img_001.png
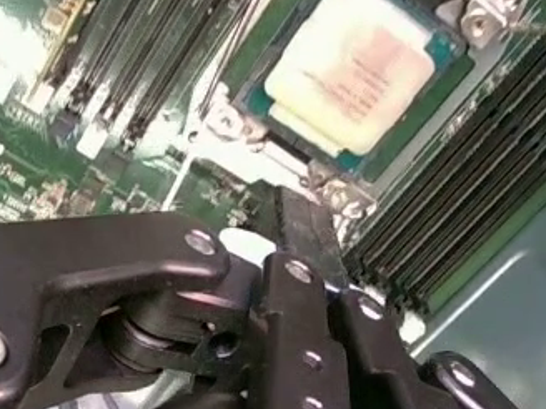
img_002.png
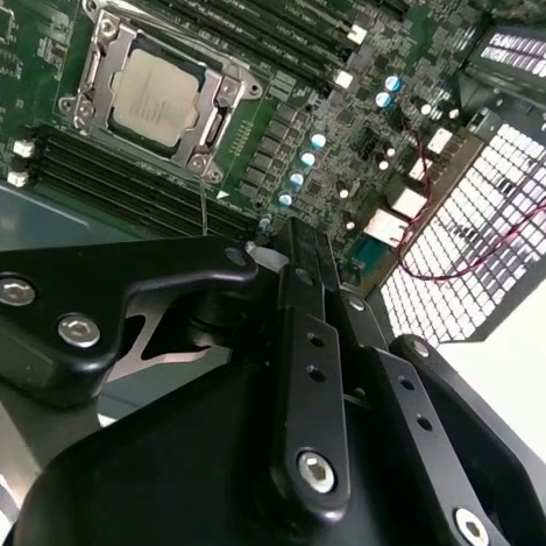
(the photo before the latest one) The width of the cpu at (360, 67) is 4.3 centimeters.
